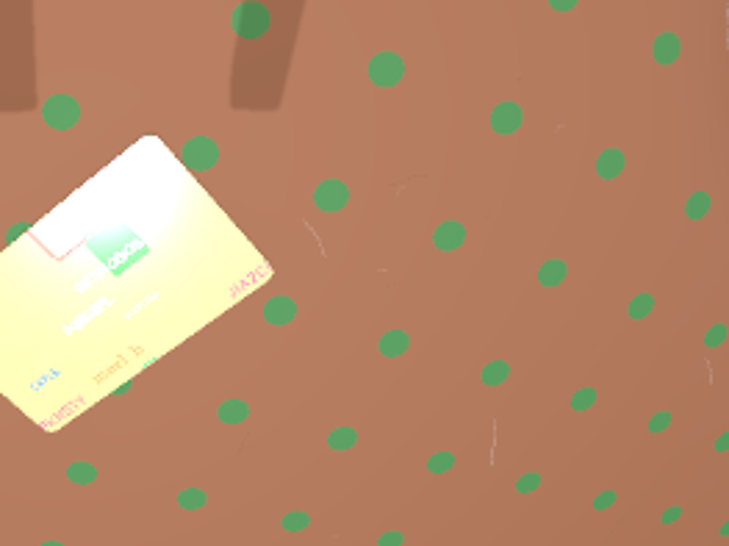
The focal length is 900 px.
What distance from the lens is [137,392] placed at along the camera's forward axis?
256 mm

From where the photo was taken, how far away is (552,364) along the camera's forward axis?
28.5cm

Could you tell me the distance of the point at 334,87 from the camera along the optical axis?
0.226 metres

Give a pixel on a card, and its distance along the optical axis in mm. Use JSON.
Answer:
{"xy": [101, 286], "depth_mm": 236}

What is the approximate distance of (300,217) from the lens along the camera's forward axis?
9.50 inches

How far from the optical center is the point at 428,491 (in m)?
0.300

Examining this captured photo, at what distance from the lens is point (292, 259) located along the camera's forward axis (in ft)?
0.809

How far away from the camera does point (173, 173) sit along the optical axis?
226mm
